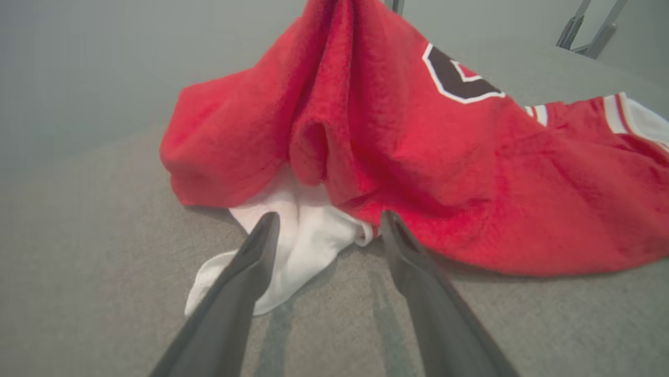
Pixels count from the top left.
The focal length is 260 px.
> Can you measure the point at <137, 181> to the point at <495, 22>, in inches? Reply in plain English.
Straight-line distance, the point at <137, 181> to the point at <495, 22>: 40.0 inches.
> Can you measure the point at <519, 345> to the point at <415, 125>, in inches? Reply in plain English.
Straight-line distance, the point at <519, 345> to the point at <415, 125>: 4.7 inches.
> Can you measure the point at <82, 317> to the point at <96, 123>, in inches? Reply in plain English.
Straight-line distance, the point at <82, 317> to the point at <96, 123>: 18.1 inches.
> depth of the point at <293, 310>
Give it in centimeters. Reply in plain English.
The estimated depth of the point at <293, 310> from the camera is 13.2 centimeters.
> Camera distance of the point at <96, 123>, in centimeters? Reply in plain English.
The distance from the camera to the point at <96, 123> is 44.5 centimeters.
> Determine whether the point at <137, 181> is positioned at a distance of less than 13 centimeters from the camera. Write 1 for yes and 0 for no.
0
